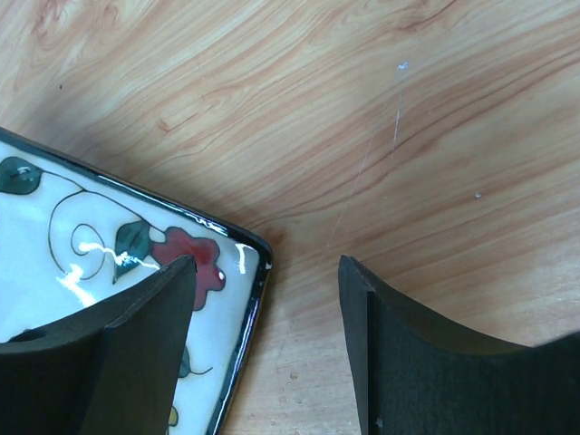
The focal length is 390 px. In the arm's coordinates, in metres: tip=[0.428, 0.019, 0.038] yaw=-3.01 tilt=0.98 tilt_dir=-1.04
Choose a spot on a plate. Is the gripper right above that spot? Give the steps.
Plate: pixel (37, 226)
Where the gripper would land: (289, 261)
Error right in the image ≈ -0.111 m
Error up in the image ≈ 0.015 m
Image right, in the arm's axes = (cos(yaw), sin(yaw)) = (cos(-3.01), sin(-3.01)) = (-0.991, -0.131)
Image up, in the arm's axes = (-sin(yaw), cos(yaw)) = (0.131, -0.991)
Move = error right × image right + error up × image up = -0.111 × (-0.991, -0.131) + 0.015 × (0.131, -0.991) = (0.112, 0.000) m
New position = tip + move = (0.428, 0.019) + (0.112, 0.000) = (0.540, 0.019) m
Distance to move = √(0.112² + 0.000²) = 0.112 m
Lined up (within 0.02 m)? 0.112 ≥ 0.02, so no
